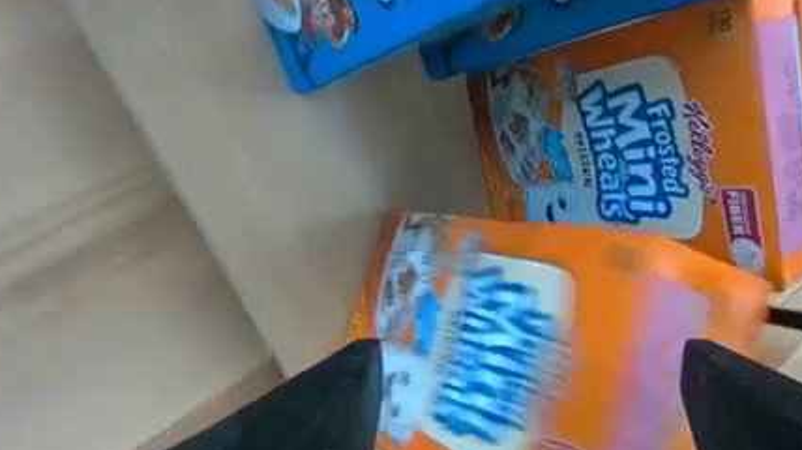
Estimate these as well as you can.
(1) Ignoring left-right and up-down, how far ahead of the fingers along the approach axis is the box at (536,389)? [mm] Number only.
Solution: 28
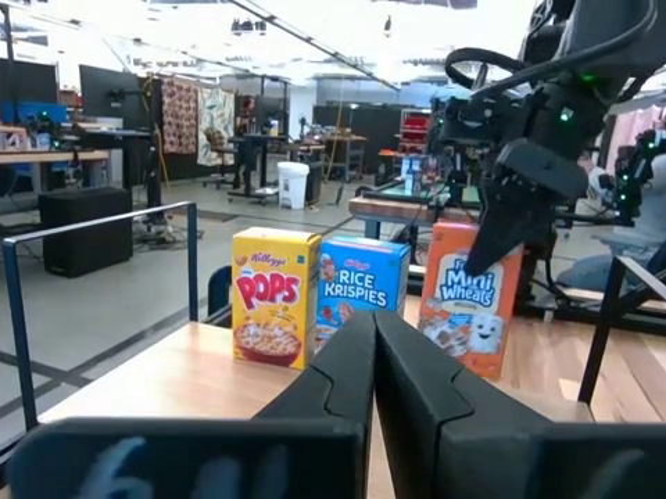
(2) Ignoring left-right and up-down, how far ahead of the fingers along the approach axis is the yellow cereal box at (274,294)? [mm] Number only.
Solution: 267
